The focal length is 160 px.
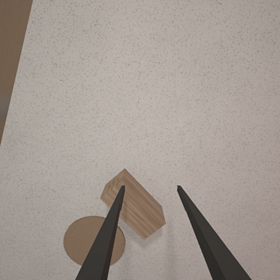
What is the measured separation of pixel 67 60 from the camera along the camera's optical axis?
19.5 cm

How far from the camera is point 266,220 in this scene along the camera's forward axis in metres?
0.250

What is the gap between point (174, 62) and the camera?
19.7cm

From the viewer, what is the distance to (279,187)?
237 millimetres

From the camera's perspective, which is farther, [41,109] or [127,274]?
[127,274]

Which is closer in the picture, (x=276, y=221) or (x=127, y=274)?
(x=276, y=221)

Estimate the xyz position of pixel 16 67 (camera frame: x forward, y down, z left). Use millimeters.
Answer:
(619, -284, 483)

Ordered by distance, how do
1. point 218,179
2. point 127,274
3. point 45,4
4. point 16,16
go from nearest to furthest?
1. point 45,4
2. point 218,179
3. point 127,274
4. point 16,16

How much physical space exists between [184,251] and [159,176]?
5.60 inches

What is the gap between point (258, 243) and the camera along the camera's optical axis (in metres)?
0.259

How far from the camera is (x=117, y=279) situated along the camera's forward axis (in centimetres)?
27.3

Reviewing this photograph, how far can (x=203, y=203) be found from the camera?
0.793 ft

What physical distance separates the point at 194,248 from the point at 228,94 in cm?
24.4

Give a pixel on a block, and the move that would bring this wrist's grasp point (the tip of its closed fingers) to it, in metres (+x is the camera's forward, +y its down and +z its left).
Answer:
(135,204), offset (0.026, 0.029, 0.018)

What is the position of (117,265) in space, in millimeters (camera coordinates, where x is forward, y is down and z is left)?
(266, 210, 38)

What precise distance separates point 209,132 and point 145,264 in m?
0.240

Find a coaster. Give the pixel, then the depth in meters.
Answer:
[85,237], 0.248 meters

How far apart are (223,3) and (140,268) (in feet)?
1.297

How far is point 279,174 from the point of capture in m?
0.232
